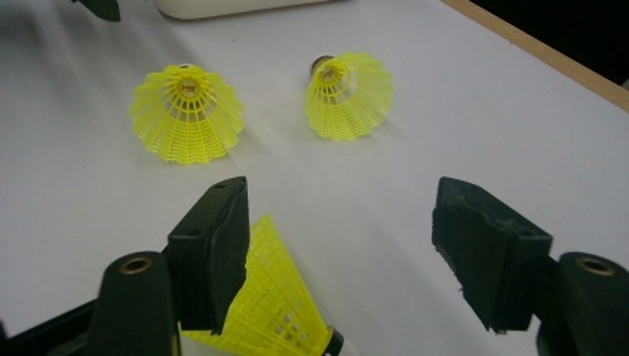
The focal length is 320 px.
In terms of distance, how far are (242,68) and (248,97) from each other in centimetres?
3.8

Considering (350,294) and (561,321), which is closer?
(561,321)

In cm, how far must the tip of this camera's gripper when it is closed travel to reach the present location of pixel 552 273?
6.3

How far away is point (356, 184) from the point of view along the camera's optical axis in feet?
0.72

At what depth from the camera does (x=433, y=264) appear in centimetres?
19.0

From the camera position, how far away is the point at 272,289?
158 millimetres

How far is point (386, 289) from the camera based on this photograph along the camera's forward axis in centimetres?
17.7

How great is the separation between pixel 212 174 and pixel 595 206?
0.28 m

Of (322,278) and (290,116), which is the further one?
(290,116)

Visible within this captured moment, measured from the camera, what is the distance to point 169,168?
20.7 centimetres

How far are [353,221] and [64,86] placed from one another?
23.6 centimetres

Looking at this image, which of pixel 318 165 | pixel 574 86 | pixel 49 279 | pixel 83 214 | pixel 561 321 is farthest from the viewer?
pixel 574 86

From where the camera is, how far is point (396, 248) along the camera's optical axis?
0.19 metres

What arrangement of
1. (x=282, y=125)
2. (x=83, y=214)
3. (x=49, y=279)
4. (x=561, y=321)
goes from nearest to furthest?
1. (x=561, y=321)
2. (x=49, y=279)
3. (x=83, y=214)
4. (x=282, y=125)

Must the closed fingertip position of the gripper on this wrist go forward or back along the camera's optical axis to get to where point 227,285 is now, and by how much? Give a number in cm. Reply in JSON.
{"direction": "back", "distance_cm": 3.4}

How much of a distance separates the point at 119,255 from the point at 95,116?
0.376 feet

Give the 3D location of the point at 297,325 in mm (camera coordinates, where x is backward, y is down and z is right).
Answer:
(-150, 69, -8)

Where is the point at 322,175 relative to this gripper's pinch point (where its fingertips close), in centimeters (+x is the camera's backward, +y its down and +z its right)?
(-10.7, -0.8, -0.3)

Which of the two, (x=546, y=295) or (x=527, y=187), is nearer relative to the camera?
(x=546, y=295)

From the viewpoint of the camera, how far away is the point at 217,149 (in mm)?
217

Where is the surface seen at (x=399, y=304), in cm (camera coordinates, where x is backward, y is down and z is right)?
(-17.3, 6.8, 4.6)

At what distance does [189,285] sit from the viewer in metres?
0.07

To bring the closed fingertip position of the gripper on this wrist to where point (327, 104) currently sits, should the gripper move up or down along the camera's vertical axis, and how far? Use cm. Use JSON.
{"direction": "up", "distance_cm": 6.2}

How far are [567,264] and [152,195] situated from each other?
19.7 centimetres

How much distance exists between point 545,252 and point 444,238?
30 millimetres

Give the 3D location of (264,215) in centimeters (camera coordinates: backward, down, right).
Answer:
(-19.3, 2.3, -2.9)

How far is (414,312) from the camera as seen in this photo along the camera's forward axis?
0.17 m
